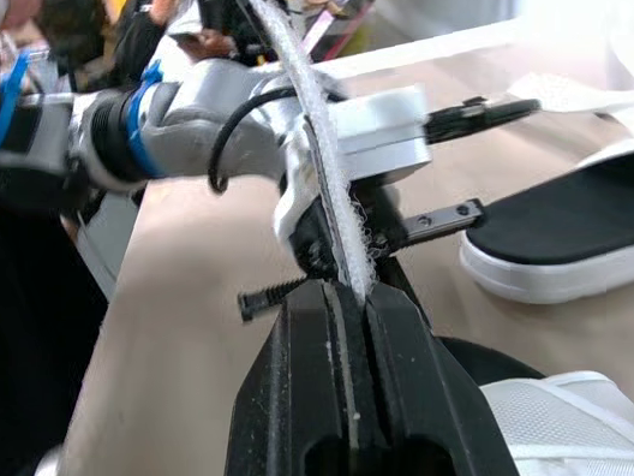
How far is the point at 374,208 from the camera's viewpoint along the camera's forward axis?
199 millimetres

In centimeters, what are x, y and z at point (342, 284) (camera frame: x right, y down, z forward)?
(0.4, 0.8, 8.2)

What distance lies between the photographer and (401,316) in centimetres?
7.3

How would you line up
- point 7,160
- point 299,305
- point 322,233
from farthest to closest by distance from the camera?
point 7,160, point 322,233, point 299,305

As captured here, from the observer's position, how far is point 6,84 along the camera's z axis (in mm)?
283

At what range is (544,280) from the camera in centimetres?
23.7

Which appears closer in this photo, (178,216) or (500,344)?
(500,344)

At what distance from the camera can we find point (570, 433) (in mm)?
143

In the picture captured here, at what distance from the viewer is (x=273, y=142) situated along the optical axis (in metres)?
0.252

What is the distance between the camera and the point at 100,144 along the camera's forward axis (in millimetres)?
292

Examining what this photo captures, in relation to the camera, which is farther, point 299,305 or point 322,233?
point 322,233

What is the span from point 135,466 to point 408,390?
0.659ft

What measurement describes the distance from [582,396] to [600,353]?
77 mm

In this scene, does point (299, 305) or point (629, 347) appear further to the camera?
point (629, 347)

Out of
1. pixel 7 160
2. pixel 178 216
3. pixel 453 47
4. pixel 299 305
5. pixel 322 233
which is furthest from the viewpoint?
pixel 453 47

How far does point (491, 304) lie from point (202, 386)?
0.162 m

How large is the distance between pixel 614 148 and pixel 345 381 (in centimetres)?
30.3

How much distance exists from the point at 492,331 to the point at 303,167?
0.129 m

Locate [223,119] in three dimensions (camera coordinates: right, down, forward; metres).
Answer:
(-0.052, -0.065, 0.262)

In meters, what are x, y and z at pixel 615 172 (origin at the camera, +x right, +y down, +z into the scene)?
(0.180, -0.039, 0.290)

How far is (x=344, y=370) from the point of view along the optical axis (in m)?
0.064

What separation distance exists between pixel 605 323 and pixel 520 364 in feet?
0.251

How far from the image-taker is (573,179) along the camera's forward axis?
0.292 m
